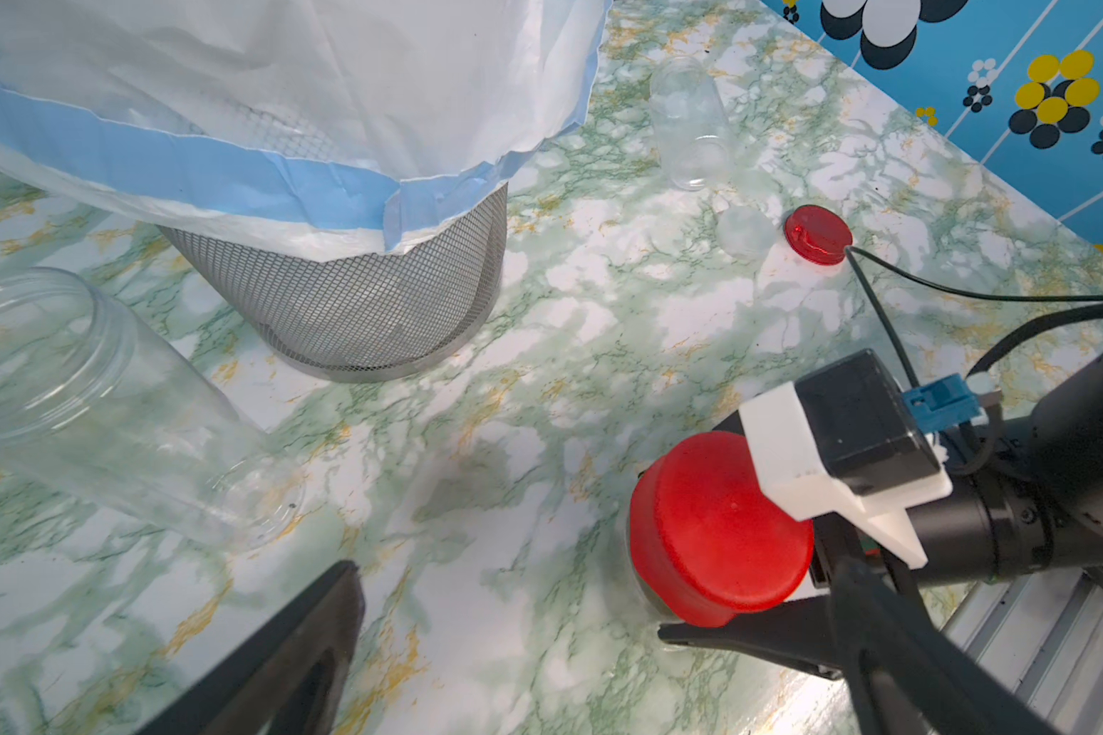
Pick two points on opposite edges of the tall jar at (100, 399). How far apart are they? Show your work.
Actual span ≈ 6.3 cm
Edges: (66, 491), (133, 313)
Span in pixels = sqrt((133 - 66)^2 + (491 - 313)^2) = 190 px
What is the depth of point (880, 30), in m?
0.698
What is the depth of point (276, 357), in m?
0.336
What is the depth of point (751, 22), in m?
0.723
